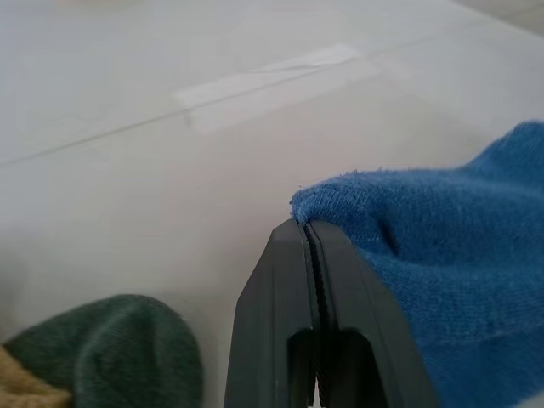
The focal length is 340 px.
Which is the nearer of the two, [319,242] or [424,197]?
[319,242]

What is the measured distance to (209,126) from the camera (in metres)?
0.227

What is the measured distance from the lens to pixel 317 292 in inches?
2.64

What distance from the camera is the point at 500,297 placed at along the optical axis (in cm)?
10.1

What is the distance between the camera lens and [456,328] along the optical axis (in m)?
0.096

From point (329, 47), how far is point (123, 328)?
11.35 inches

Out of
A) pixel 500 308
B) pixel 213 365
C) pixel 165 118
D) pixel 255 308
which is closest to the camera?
pixel 255 308

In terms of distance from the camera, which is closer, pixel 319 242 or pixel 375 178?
pixel 319 242

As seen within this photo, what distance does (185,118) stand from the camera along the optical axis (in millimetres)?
231

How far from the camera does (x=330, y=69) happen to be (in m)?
0.283

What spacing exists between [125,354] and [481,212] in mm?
132

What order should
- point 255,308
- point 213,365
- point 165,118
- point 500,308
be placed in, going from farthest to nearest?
point 165,118 → point 213,365 → point 500,308 → point 255,308

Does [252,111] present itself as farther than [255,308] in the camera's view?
Yes

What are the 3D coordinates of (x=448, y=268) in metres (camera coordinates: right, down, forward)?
(0.055, 0.020, 0.105)

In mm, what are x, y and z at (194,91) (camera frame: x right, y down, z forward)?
(-59, -87, 253)

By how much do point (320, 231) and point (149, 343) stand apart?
8.2 centimetres

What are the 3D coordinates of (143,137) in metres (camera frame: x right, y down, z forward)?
(-0.084, -0.044, 0.217)

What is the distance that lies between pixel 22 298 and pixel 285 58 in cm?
25.5

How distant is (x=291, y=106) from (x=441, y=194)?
0.522 ft

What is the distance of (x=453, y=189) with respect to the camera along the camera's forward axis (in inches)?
4.33

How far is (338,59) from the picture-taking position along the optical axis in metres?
0.294

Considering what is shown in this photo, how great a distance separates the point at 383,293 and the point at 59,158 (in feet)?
0.687

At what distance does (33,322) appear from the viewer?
5.31 inches
